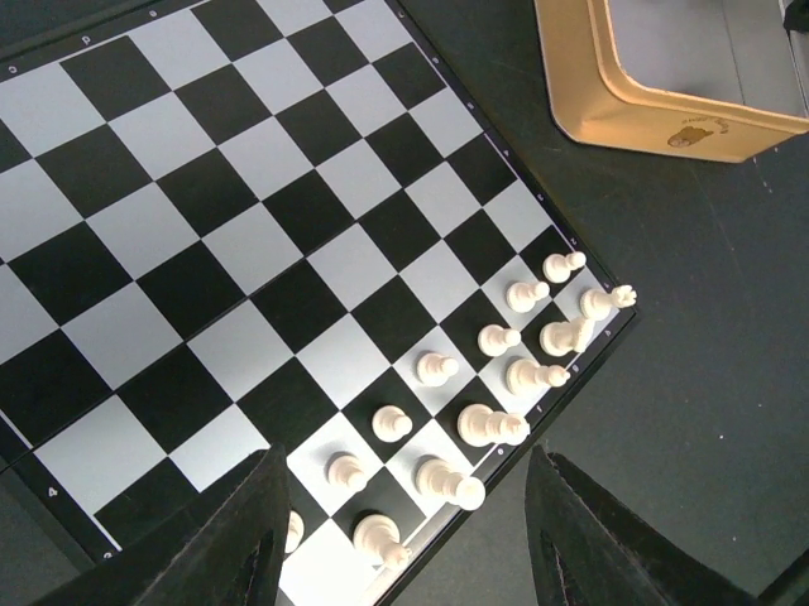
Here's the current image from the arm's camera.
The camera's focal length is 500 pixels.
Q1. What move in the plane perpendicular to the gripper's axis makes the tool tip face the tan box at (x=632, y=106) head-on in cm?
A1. 12.3 centimeters to the right; 5.4 centimeters up

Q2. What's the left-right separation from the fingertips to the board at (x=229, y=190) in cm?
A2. 8.1 centimeters to the left

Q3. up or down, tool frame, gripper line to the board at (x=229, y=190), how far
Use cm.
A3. 2.3 centimeters up

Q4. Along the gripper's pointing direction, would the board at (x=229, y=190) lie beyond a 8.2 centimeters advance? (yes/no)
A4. yes

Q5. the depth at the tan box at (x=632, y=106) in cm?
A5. 27.5 centimeters

